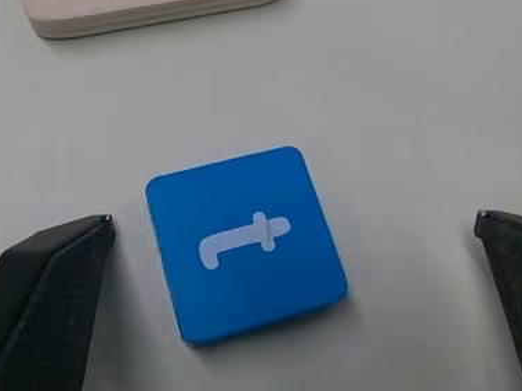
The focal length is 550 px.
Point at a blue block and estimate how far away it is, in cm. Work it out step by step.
Pixel: (245, 239)
Opposite edges: (163, 265), (325, 219)
Size in the image = √((325 - 163)² + (265 - 219)²) = 168 px
Real size ≈ 3.1 cm
Depth = focal length · real size / size in the image = 550 · 3.1 / 168 = 10.1 cm
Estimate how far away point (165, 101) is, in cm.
12.4
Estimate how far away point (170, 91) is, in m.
0.125
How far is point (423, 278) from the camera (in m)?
0.113
